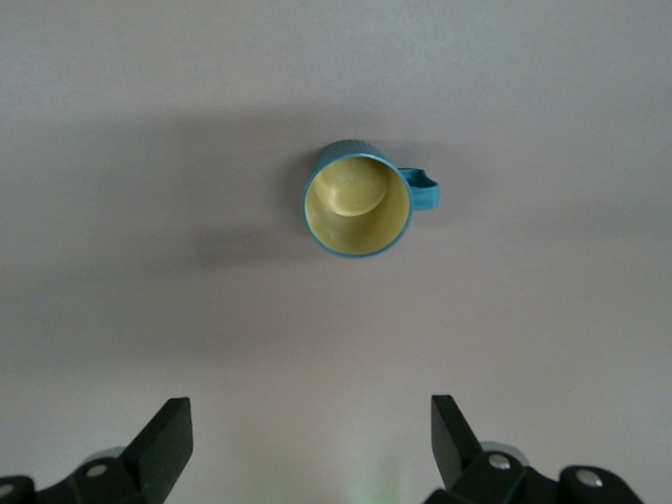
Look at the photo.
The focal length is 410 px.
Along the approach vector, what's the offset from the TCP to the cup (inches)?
9.6 inches

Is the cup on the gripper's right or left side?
Right

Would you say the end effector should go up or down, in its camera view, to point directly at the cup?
Up

